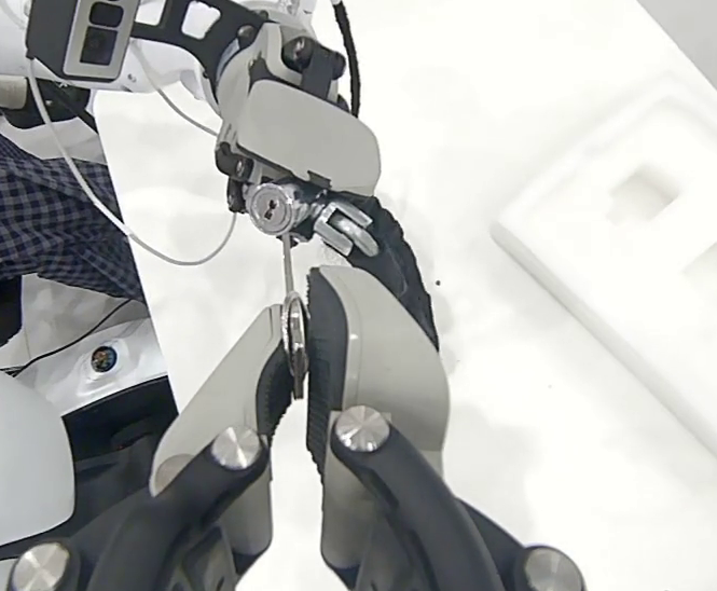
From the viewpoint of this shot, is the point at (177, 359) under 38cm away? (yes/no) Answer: no
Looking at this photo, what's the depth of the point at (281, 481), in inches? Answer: Approximately 19.0in.
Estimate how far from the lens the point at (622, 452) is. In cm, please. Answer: Around 43.2cm.
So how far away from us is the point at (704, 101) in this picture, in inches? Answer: About 18.1in from the camera.
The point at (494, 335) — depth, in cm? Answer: The point at (494, 335) sits about 48.0cm away.
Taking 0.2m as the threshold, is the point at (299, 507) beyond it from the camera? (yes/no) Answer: yes
